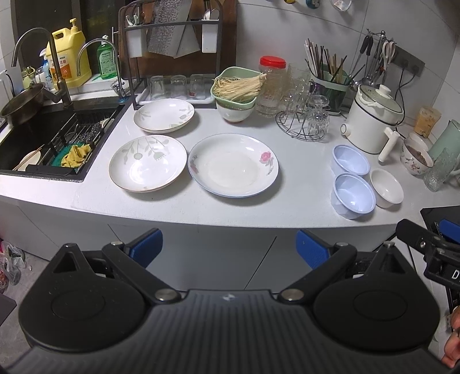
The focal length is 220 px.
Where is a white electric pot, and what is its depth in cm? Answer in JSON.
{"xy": [374, 121], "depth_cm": 52.7}
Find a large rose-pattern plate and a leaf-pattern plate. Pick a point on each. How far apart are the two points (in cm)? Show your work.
Large rose-pattern plate: at (233, 164), depth ≈ 51.0 cm
Leaf-pattern plate: at (148, 162), depth ≈ 49.7 cm
Difference in the image plane ≈ 20.7 cm
Depth difference = 51.0 - 49.7 = 1.3 cm
Total distance = sqrt(difference in the image plane^2 + depth difference^2) = sqrt(20.7^2 + 1.3^2) = 20.7 cm
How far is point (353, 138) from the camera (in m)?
0.621
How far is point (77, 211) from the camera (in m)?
0.393
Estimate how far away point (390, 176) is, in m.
0.482
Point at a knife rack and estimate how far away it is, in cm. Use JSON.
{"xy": [172, 55], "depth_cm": 54.9}
